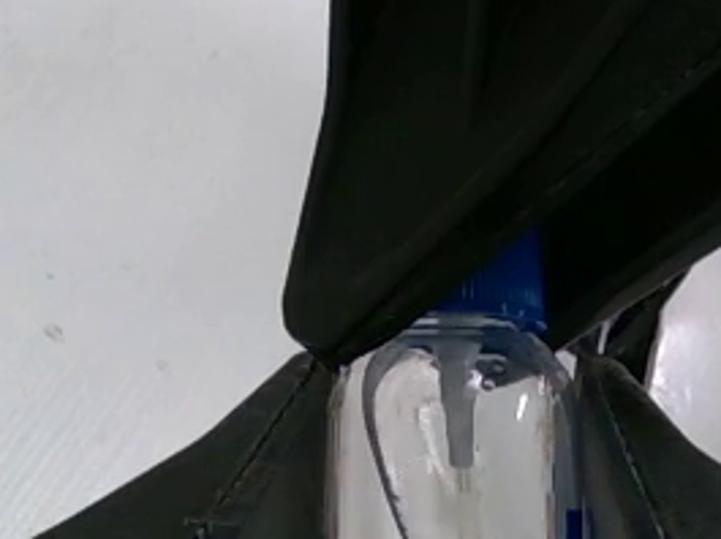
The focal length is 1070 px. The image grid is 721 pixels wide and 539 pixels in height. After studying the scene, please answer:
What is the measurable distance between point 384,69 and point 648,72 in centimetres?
3.9

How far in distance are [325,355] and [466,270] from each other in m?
0.02

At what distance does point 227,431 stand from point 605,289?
0.05 metres

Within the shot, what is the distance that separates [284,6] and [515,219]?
53.0cm

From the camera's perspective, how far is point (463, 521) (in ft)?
0.40

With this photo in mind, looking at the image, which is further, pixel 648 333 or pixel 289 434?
pixel 648 333

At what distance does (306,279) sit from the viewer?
13.5cm

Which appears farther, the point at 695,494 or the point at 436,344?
the point at 436,344

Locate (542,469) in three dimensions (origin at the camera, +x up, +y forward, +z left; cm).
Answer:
(-2.3, 12.3, -2.1)

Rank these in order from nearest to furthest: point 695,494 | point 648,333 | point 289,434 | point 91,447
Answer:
point 695,494, point 289,434, point 91,447, point 648,333

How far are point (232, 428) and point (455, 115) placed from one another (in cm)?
4.2

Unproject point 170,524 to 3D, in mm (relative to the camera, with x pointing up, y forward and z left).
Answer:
(-21, 89, 15)

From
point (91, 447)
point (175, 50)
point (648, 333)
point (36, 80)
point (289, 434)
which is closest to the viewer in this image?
point (289, 434)

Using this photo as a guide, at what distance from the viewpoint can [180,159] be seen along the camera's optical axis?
20.86 inches

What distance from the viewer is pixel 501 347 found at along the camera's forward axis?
12.6 cm

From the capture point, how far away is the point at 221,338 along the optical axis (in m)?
0.49

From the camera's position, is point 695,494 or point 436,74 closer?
point 695,494

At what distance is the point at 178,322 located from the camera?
1.588 feet

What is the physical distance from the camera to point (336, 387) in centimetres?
13.1

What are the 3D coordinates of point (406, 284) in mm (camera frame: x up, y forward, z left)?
(-2, 123, -6)

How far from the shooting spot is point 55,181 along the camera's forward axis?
1.605ft

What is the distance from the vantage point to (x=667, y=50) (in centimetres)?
9.9
